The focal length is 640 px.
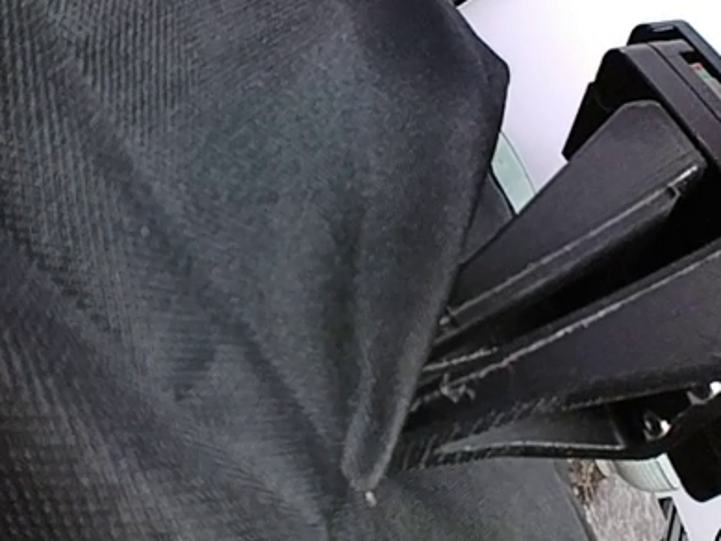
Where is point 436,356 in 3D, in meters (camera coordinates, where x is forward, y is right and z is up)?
(0.099, 0.012, -0.014)

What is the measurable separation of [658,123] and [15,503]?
114 mm

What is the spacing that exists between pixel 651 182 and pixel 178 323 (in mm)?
81

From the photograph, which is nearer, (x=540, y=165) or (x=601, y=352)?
(x=601, y=352)

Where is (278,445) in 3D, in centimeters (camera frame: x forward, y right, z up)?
(7.2, -1.0, -2.0)

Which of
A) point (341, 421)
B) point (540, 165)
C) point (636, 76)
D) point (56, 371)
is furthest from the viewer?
point (540, 165)

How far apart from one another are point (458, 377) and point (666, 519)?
0.688 meters

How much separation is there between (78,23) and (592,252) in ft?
0.274

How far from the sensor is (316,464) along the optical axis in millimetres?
76

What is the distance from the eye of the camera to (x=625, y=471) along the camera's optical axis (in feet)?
1.602

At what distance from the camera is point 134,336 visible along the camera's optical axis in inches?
2.45

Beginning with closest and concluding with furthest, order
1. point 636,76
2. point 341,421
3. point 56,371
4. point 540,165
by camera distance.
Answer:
1. point 56,371
2. point 341,421
3. point 636,76
4. point 540,165

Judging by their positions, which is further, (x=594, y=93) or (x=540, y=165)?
(x=540, y=165)

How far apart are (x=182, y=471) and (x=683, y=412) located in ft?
0.320

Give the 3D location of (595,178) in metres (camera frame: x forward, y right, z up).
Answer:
(0.105, 0.041, 0.016)

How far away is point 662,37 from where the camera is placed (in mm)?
122

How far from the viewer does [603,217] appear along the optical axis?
0.102 m

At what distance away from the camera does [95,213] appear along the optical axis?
0.201 ft

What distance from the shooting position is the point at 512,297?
0.101 m

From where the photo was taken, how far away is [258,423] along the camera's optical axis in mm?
71

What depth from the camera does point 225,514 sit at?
0.058 meters

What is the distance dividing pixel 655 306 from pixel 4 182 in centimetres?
9.0

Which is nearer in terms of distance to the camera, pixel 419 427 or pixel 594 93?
pixel 419 427
